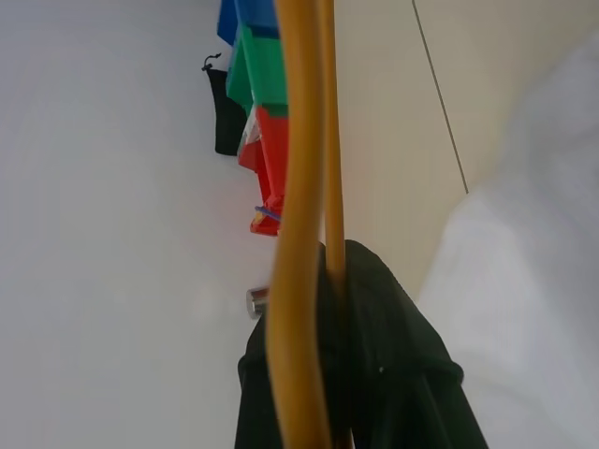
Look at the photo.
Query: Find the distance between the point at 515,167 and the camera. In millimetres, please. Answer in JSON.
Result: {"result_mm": 212}
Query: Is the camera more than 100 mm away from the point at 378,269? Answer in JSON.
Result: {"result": false}
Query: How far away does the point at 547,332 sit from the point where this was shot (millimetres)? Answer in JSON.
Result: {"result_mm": 202}
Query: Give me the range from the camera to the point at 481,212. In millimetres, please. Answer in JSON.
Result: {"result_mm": 237}
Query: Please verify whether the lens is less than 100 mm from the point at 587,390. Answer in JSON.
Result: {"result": false}
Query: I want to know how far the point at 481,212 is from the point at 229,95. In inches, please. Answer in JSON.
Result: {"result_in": 18.9}
